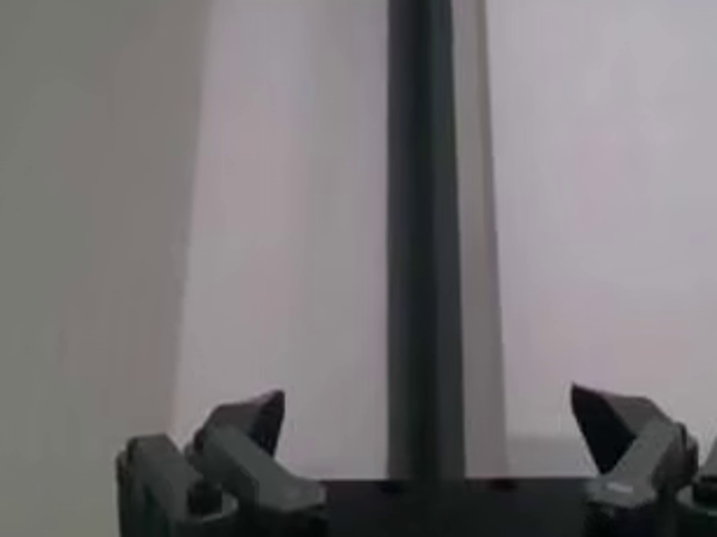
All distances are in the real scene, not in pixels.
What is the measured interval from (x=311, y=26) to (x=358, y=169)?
261 millimetres

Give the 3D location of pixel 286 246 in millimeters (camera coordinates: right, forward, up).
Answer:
(-103, 1118, 33)

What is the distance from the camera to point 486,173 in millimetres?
1090

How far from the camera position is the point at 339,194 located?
43.73 inches

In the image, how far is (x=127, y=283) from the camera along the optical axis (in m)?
1.182

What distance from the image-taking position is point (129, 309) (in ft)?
3.832

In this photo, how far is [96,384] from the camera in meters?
1.150

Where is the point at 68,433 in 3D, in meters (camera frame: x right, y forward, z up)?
(-0.416, 1.141, -0.235)

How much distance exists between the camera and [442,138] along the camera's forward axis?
106.9 centimetres

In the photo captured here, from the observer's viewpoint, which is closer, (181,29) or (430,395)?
(430,395)

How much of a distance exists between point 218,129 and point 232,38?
0.525 feet

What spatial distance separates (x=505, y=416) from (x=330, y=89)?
0.544 m

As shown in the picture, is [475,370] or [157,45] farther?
[157,45]

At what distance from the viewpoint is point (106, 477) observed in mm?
1105

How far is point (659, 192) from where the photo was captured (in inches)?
39.47

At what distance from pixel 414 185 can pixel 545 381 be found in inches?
12.59

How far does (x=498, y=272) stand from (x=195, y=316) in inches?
17.38

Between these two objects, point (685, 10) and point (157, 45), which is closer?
point (685, 10)

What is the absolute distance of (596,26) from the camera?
1.099 m

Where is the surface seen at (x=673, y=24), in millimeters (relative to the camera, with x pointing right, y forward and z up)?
(453, 1063, 350)

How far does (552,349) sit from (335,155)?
0.417 meters
